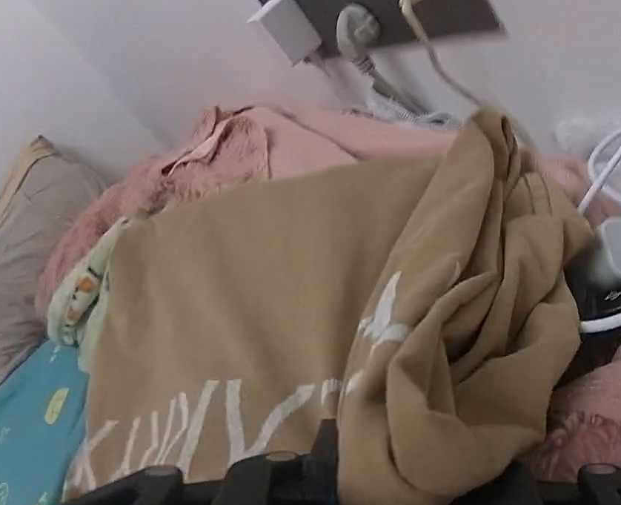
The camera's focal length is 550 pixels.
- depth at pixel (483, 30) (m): 0.349
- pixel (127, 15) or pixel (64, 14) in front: pixel (127, 15)
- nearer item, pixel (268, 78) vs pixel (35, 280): pixel (268, 78)
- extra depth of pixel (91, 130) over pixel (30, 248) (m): 0.216
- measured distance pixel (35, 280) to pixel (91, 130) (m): 0.416
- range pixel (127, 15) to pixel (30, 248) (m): 0.525
